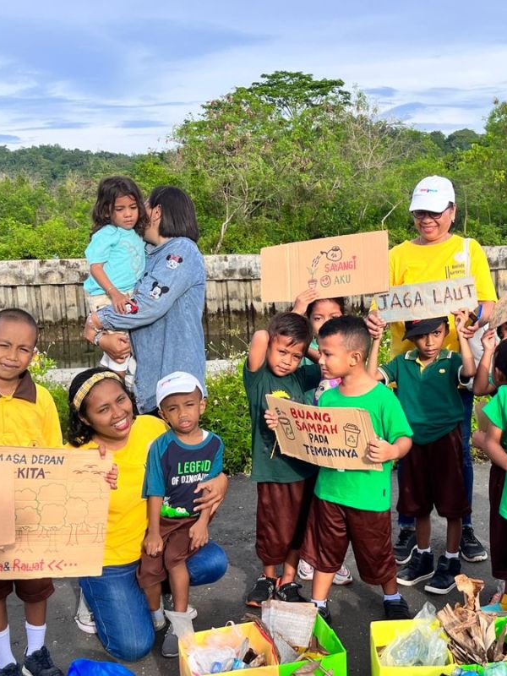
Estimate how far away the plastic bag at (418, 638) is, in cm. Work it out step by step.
Edge pixels: (379, 653), (450, 653)
True size ≈ 30.4 cm
Apparent size = 450 − 379 = 71 px
Focal length ≈ 800 px
Distance = focal length × true size / apparent size = 800 × 30.4 / 71 = 342.5 cm
